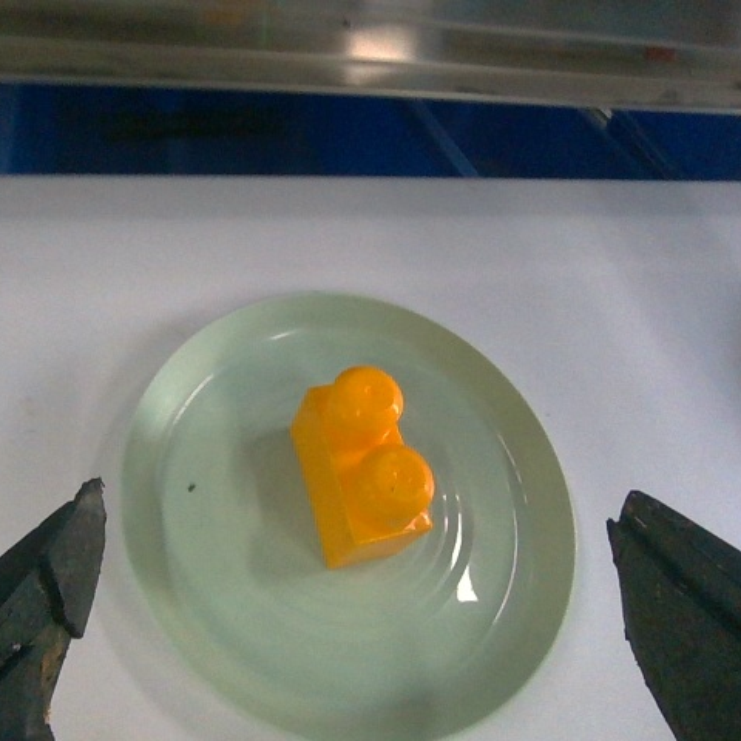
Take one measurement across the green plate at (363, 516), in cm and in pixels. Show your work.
Physical size ≈ 18.5 cm
Edge pixels: (122, 516), (571, 516)
Size in the image = 571 - 122 = 449 px
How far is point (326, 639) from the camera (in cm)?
22.7
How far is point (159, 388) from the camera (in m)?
0.26
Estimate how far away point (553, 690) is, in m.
0.24
